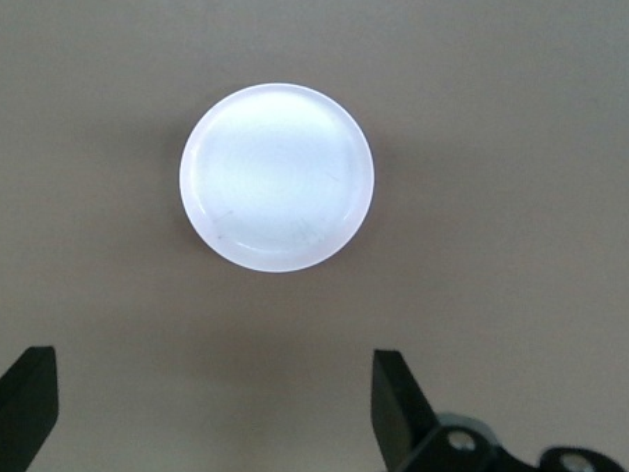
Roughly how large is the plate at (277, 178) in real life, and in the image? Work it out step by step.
Actual size ≈ 18.4 cm
Opposite edges: (180, 178), (373, 178)
Size in the image = 373 − 180 = 193 px
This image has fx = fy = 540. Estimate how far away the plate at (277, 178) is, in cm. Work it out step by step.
Depth = focal length × actual size / size in the image = 540 × 18.4 / 193 = 51.5 cm
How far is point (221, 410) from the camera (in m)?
0.581
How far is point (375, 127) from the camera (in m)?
0.516
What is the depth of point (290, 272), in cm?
54.9
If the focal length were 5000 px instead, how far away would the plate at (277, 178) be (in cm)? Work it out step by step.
Depth = focal length × actual size / size in the image = 5000 × 18.4 / 193 = 476.7 cm
